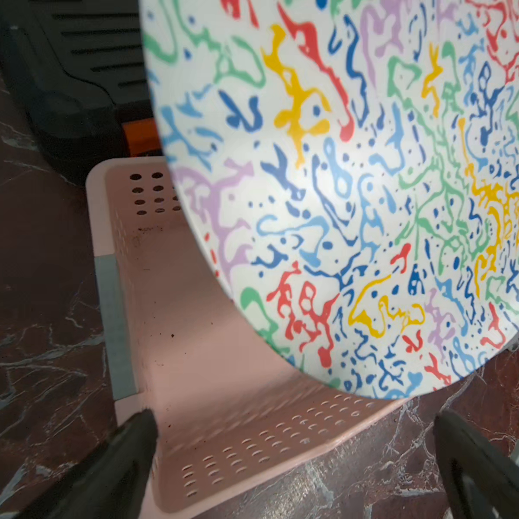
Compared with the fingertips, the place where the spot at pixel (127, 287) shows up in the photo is higher.
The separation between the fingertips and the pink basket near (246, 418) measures 182 mm.
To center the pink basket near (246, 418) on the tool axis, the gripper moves 40 mm to the left and 143 mm down.
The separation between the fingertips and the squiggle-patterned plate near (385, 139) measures 99 mm.
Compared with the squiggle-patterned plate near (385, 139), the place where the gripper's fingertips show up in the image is lower.
